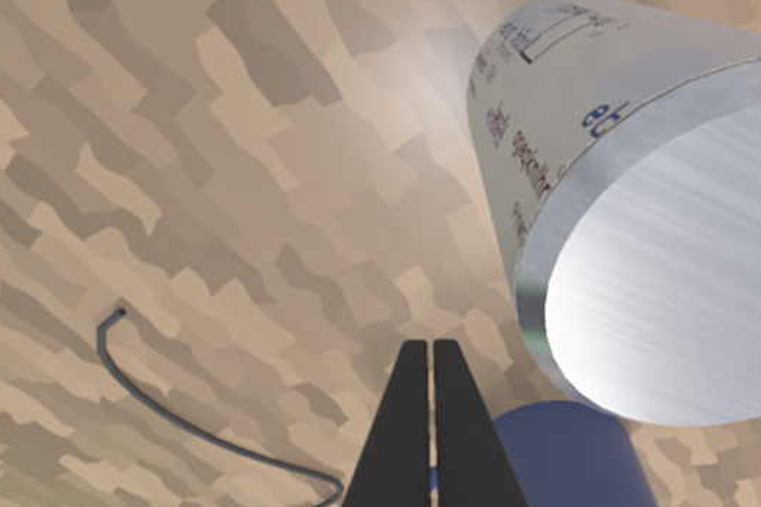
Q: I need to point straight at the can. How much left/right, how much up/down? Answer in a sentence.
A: The alignment correction needed for the can in the end effector's frame is 33 mm to the right and 36 mm up.
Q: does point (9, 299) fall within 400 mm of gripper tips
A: yes
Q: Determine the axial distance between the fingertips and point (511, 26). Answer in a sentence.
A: Along the gripper's pointing direction, point (511, 26) lies ahead of the fingertips by 89 mm.
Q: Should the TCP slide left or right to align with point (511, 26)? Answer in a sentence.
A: To center on point (511, 26), the arm must translate right.
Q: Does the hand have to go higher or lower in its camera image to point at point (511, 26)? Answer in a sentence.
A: As shown by the wrist cam, the gripper reaches point (511, 26) in aim by moving up.
